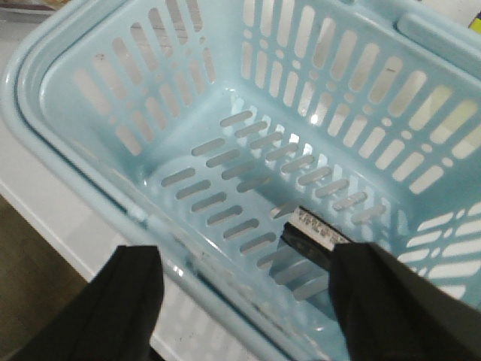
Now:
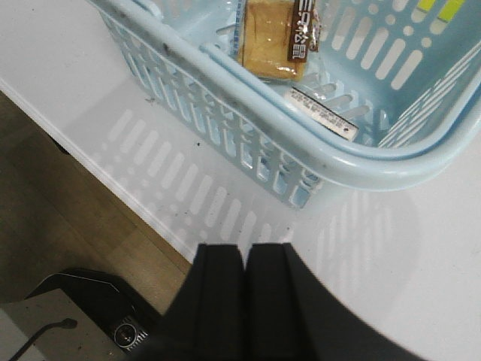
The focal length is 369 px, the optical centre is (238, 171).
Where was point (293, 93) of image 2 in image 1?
[301, 215]
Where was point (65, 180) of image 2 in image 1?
hidden
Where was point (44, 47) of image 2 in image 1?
hidden
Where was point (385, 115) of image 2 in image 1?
[403, 217]
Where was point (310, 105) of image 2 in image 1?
[319, 229]
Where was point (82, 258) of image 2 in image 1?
hidden
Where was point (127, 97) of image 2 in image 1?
hidden
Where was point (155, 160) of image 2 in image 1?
hidden
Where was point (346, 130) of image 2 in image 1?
hidden
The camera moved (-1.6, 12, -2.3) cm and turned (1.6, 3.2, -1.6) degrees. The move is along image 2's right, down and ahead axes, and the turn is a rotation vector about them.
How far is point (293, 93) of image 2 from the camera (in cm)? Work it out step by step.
Match in image 1: (301, 215)
Lens distortion: small
Without the rotation = (301, 215) rotated by (-1.6, -3.2, 1.6) degrees = (279, 227)
Shift in y = 227 - 93 = 134 px
Pixels from centre = 227 - 171 = 56 px
Depth = (focal length × move down - pixels from centre × move ahead) / shift = (369 × 12 - 56 × (-2.3)) / 134 = (4428 - (-128.8)) / 134 = 4556.8 / 134 = 34.0 cm
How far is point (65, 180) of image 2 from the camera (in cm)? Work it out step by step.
Match in image 1: hidden, so can't triangulate
Depth by eye ≈ 118.9 cm
